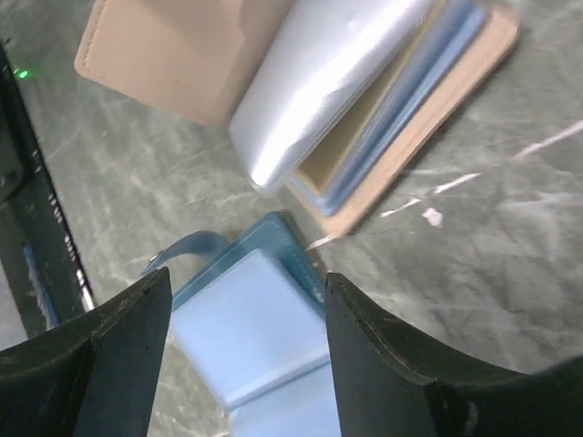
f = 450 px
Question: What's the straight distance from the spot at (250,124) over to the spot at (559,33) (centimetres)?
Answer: 11.3cm

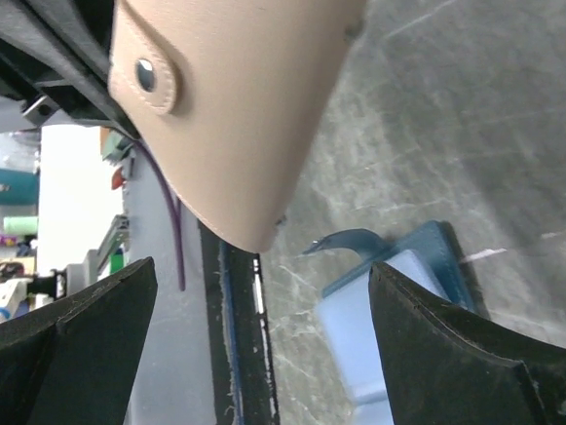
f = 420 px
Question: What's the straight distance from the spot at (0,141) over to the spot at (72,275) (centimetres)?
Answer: 202.7cm

